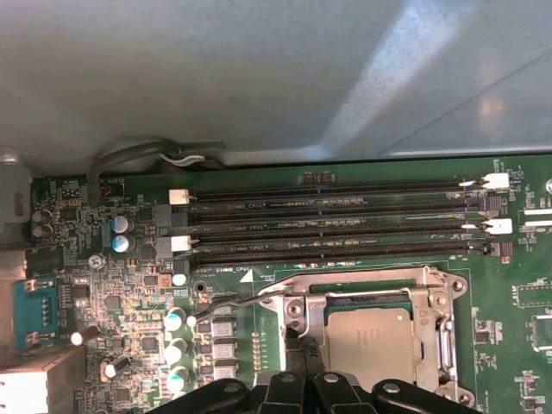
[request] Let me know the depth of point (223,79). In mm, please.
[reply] 78 mm
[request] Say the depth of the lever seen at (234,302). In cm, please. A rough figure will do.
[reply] 16 cm
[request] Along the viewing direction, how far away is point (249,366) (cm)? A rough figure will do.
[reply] 17 cm
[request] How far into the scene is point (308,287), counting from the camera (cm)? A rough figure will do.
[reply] 16 cm
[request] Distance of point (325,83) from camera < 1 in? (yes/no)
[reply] no
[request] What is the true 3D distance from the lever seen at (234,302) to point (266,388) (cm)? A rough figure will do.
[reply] 6 cm
